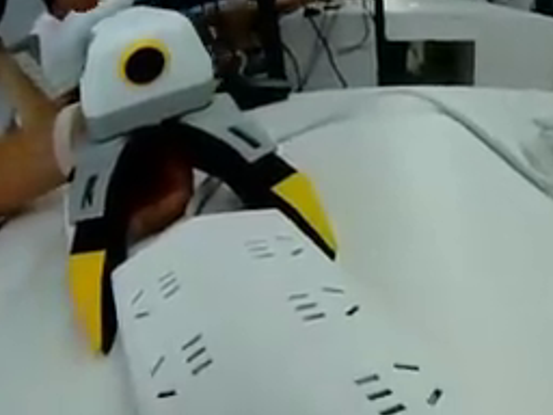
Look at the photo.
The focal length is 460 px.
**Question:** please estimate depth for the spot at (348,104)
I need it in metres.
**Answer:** It's roughly 0.484 m from the lens.

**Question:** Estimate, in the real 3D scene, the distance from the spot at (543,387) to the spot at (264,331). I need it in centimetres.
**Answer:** Around 10.1 cm.

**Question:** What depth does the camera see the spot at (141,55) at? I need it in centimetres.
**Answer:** About 22.8 cm.

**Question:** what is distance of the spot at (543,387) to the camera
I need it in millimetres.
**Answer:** 132 mm, roughly.

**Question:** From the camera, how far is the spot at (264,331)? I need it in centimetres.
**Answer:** Roughly 14.3 cm.

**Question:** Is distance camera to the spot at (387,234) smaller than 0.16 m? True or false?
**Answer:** false

